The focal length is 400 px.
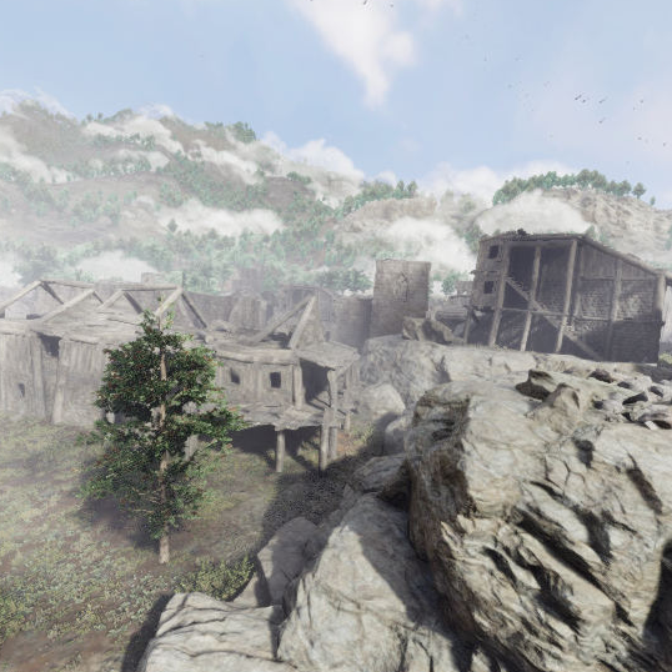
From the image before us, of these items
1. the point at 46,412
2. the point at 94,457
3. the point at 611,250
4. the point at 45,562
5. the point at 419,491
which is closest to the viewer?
the point at 419,491

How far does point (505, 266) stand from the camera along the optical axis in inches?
1243

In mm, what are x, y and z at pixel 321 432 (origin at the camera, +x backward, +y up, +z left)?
(-18786, -4696, 685)

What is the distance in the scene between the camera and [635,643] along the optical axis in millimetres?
5491

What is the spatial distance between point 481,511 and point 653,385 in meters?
6.93

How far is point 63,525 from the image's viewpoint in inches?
551

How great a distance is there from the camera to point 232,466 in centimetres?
1952

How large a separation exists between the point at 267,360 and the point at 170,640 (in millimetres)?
14836

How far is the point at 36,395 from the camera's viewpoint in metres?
24.4

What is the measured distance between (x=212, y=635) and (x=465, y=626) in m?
5.10

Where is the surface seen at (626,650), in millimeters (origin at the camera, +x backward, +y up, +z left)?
(-5544, -4586, -4224)

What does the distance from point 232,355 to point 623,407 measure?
1794cm

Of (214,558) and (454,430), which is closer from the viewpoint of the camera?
(454,430)

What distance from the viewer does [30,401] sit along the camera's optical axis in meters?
24.5

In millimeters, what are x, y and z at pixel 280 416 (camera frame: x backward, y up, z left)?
(-19242, -4010, 2710)

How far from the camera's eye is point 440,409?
1012cm

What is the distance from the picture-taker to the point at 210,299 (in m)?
49.1

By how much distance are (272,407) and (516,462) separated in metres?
15.8

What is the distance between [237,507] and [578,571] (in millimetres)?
12877

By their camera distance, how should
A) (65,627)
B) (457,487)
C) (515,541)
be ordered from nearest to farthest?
(515,541)
(457,487)
(65,627)

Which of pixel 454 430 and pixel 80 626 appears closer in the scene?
pixel 454 430

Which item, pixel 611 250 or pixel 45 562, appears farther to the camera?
pixel 611 250

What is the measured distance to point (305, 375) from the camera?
23597mm
